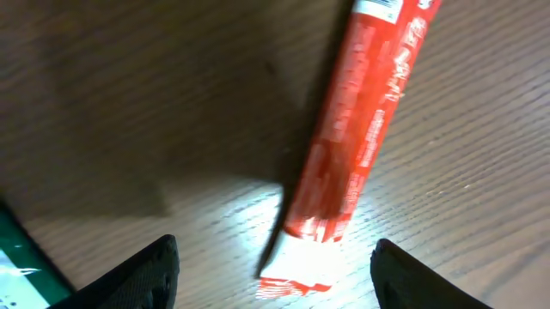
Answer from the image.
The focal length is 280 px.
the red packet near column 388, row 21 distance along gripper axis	0.031 m
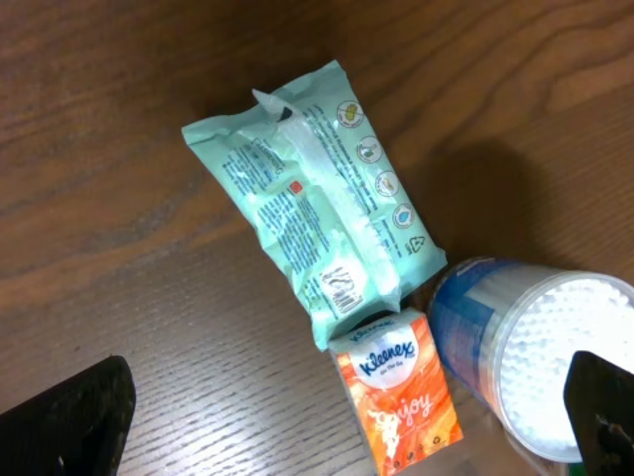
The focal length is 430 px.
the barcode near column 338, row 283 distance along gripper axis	0.117 m
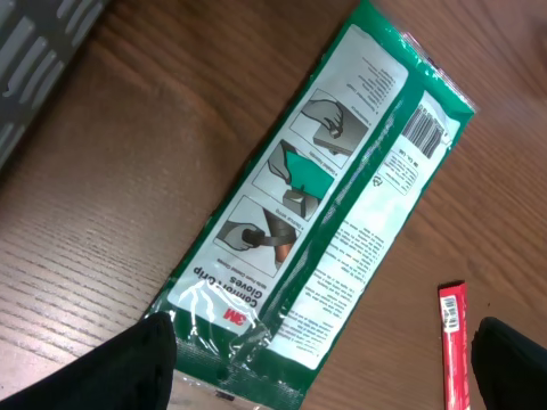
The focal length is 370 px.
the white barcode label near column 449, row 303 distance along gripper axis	0.196 m
